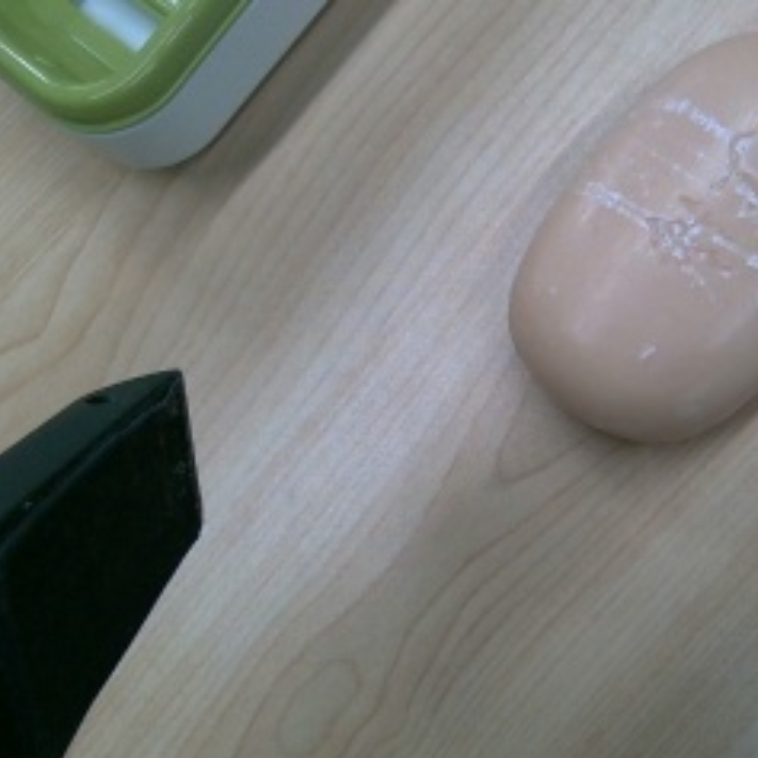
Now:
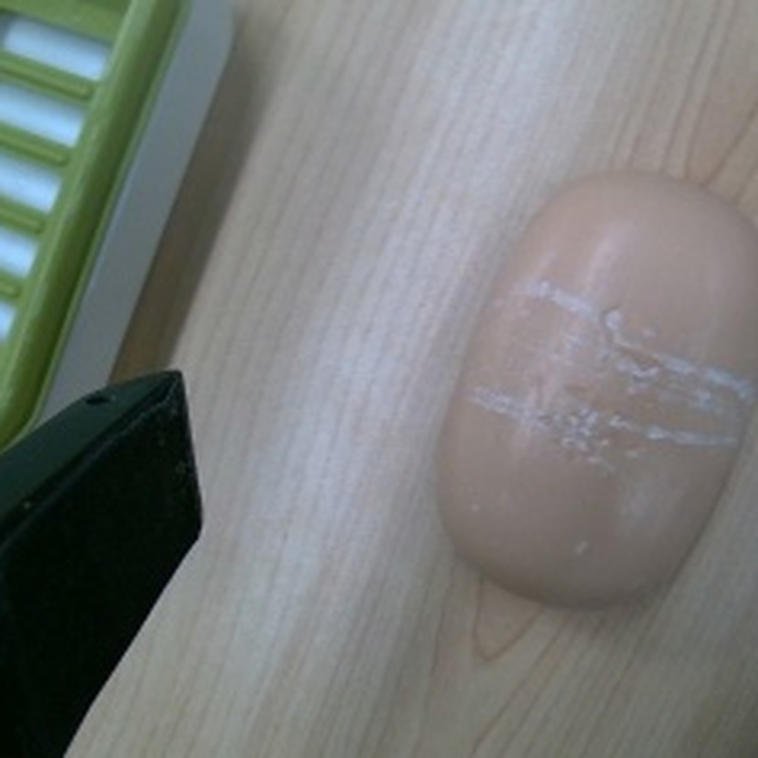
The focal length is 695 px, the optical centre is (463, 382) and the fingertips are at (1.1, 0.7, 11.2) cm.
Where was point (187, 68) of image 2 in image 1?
out of view
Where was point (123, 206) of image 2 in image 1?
out of view
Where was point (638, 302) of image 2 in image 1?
out of view
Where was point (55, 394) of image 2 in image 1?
[184, 95]
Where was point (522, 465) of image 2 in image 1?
[613, 258]
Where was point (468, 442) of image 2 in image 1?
[566, 229]
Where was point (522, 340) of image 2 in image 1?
[648, 146]
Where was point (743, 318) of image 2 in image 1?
out of view
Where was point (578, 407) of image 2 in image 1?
[685, 216]
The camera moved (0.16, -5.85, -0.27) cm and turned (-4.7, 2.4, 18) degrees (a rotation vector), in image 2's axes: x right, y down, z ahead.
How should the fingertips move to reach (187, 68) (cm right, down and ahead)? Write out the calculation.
Same point in image 1: out of view, so can't triangulate
Depth ≈ 15.2 cm
Right of the camera = (x − centre x) × depth ÷ focal length = (187 − 463) × 15.2 ÷ 695 = -6.0 cm
Down from the camera = (y − centre y) × depth ÷ focal length = (68 − 382) × 15.2 ÷ 695 = -6.9 cm
Offset = (right, down, depth) − fingertips = (-6.0, -6.9, 15.2) − (1.1, 0.7, 11.2) = (-7.1, -7.6, 4.0) cm
Would the fingertips close on that exact spot? no
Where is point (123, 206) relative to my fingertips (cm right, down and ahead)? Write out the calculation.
Same point in image 1: out of view, so can't triangulate
Depth ≈ 14.7 cm
Right of the camera = (x − centre x) × depth ÷ focal length = (123 − 463) × 14.7 ÷ 695 = -7.2 cm
Down from the camera = (y − centre y) × depth ÷ focal length = (206 − 382) × 14.7 ÷ 695 = -3.7 cm
Offset = (right, down, depth) − fingertips = (-7.2, -3.7, 14.7) − (1.1, 0.7, 11.2) = (-8.3, -4.4, 3.5) cm
Would the fingertips close on that exact spot? no
